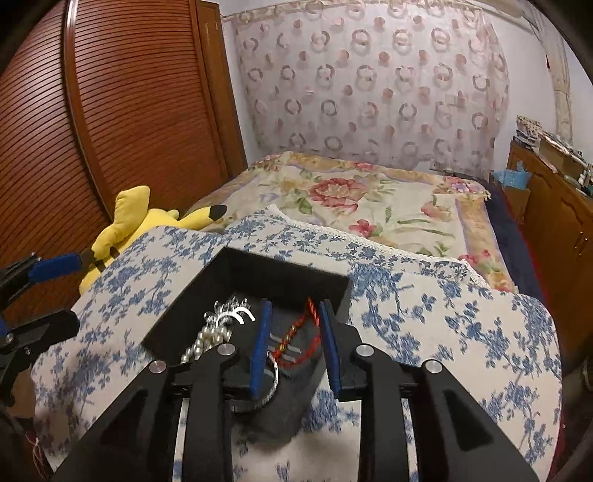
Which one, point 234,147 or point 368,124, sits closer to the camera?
point 234,147

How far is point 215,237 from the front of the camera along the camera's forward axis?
0.333 metres

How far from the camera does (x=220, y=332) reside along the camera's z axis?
0.598ft

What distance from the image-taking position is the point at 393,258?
1.986ft

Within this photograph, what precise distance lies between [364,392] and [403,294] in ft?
0.574

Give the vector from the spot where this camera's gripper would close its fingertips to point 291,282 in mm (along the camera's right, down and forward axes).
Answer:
(-4, -9, 69)

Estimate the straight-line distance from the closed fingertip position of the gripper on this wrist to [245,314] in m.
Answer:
0.105

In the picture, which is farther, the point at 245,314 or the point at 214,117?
the point at 214,117

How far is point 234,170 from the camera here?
134.2 centimetres

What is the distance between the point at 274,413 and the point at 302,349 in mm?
62

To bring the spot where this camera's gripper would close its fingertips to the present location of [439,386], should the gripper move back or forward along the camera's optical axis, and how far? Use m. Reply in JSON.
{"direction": "back", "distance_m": 0.076}

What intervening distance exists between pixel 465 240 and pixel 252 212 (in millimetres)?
812

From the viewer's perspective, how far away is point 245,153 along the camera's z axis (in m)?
2.115

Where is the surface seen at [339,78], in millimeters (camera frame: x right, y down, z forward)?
(352, -1366, 1415)

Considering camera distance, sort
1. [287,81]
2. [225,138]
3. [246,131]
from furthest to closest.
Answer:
1. [246,131]
2. [287,81]
3. [225,138]

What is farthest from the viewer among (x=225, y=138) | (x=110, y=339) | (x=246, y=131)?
(x=246, y=131)

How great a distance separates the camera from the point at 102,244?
1.444 feet

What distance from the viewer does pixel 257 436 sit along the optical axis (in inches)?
5.13

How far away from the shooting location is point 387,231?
2.422ft

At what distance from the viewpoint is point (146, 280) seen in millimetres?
280

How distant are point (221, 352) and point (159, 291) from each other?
0.791 ft

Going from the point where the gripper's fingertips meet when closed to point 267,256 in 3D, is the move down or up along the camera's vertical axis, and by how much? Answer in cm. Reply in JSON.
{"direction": "up", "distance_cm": 3.1}

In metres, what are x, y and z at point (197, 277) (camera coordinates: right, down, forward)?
(-0.088, 0.024, 0.191)

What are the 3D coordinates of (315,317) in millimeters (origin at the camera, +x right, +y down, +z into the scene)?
(19, 61, 203)

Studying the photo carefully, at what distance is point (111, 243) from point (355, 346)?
655mm

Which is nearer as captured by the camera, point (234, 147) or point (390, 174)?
point (390, 174)

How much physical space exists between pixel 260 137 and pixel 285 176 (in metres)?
1.195
